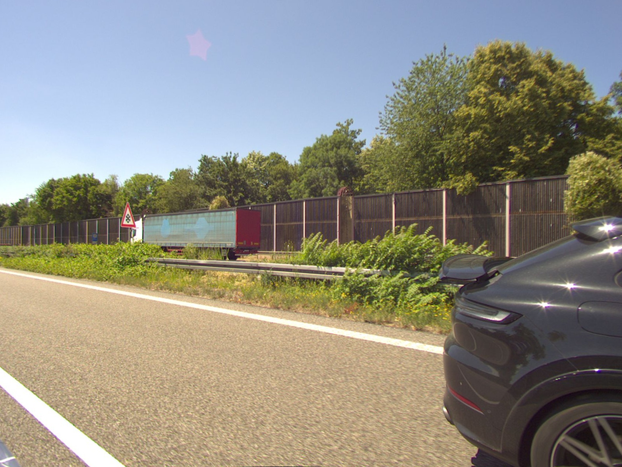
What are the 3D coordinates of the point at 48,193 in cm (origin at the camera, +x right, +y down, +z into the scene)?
(-5059, -757, 7135)

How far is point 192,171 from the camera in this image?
50381 mm

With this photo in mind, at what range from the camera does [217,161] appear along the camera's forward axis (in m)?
47.9

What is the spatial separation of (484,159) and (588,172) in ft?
20.8

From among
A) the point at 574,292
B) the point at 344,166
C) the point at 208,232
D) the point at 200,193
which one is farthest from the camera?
the point at 344,166

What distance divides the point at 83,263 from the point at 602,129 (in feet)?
102

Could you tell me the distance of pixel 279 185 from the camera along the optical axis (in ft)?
211

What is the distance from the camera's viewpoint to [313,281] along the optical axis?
9.46 m

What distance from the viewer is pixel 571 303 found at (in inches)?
77.3

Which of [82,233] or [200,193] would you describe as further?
[82,233]

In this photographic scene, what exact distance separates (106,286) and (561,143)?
89.2ft

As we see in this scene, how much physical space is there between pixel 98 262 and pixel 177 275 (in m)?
4.42

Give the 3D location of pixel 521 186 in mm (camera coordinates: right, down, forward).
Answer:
(12854, -2810, 24793)

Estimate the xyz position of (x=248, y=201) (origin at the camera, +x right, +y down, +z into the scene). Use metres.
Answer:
(-7.47, -3.73, 45.36)

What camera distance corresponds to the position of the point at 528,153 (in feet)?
81.0

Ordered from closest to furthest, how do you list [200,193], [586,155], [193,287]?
[193,287]
[586,155]
[200,193]

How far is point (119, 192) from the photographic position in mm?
58855

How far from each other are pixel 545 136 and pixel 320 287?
21802mm

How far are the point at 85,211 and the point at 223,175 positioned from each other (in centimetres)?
3764

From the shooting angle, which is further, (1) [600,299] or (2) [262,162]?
(2) [262,162]

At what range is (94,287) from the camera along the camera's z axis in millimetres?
11794

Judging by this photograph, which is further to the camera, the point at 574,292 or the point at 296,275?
the point at 296,275

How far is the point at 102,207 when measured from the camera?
6705cm
